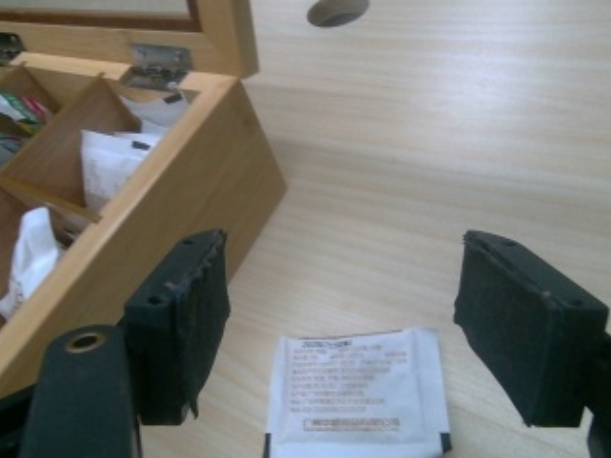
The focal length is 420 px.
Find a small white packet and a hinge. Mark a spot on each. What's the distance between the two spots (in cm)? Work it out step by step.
Small white packet: at (358, 399), depth ≈ 16.2 cm
Hinge: at (163, 62), depth ≈ 19.2 cm
Gap across the image ≈ 16.8 cm
Depth gap = 19.2 - 16.2 = 3.0 cm
Distance = √(gap across the image² + depth gap²) = √(16.8² + 3.0²) = 17.1 cm
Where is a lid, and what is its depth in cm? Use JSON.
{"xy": [60, 27], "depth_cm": 21.6}
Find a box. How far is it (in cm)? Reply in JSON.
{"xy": [205, 186], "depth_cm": 17.2}
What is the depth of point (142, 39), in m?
0.191
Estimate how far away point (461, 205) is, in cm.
20.0
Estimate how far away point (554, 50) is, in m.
0.243
